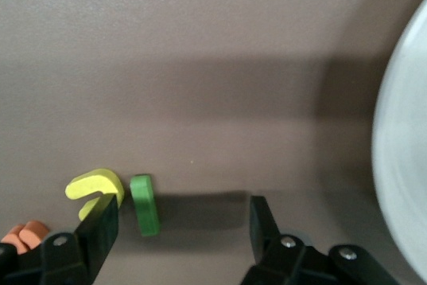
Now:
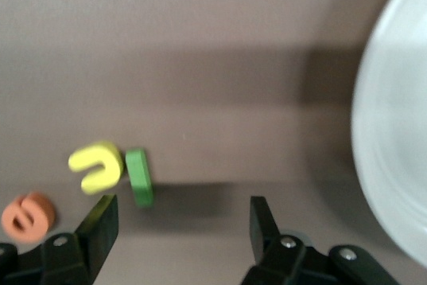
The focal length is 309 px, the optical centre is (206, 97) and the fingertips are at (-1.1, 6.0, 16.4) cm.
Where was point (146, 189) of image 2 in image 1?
[151, 216]
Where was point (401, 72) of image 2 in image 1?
out of view
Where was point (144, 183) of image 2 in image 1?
[149, 209]
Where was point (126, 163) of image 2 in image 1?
[130, 190]
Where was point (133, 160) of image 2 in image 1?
[138, 187]
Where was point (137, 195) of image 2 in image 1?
[142, 224]
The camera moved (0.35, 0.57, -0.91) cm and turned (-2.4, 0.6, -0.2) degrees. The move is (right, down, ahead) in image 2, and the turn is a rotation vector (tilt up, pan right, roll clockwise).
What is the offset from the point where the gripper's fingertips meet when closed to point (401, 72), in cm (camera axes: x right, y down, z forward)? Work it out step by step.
Match in image 1: out of view, so can't triangulate
Estimated depth ≈ 14.7 cm
Right of the camera = (x - centre x) * depth / focal length = (401 - 206) * 14.7 / 309 = 9.3 cm
Down from the camera = (y - centre y) * depth / focal length = (72 - 97) * 14.7 / 309 = -1.2 cm
Offset = (right, down, depth) - fingertips = (9.3, -1.2, 14.7) - (-1.1, 6.0, 16.4) = (10.4, -7.2, -1.7) cm
If I closed now, would that point be between the fingertips? no
